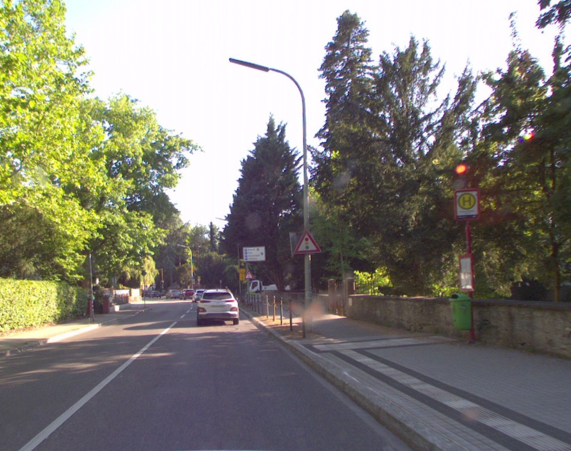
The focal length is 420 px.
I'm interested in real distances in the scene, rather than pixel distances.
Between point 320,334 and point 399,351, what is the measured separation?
4.48 metres

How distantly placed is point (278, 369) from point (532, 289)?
164 feet

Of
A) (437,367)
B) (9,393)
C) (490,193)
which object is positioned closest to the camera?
(9,393)

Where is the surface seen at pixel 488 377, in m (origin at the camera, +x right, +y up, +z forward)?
(2.69, -2.06, 6.10)

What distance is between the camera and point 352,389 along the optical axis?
5.95 m

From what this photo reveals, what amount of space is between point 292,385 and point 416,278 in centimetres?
1099

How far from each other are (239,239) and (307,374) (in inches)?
1342

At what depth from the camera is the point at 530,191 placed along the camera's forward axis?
43.8 ft

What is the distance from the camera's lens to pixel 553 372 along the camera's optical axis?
6294 millimetres

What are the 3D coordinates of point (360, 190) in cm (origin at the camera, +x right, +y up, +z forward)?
(248, 115, 1612)

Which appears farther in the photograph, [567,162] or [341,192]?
[341,192]

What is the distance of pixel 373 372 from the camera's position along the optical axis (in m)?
6.65

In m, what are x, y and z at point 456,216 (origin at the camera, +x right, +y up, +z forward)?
(3.36, 0.12, 9.56)

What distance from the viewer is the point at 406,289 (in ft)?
55.1

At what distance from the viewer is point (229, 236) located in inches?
1612

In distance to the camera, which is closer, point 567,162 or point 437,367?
point 437,367

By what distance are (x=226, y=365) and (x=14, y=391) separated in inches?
151

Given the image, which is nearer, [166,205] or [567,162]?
[567,162]

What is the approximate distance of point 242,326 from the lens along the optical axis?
1682cm

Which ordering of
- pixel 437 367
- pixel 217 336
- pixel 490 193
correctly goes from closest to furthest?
pixel 437 367
pixel 490 193
pixel 217 336

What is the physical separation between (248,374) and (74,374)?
3.23 meters

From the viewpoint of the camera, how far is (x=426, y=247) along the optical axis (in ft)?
42.8

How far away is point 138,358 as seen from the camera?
8512 mm
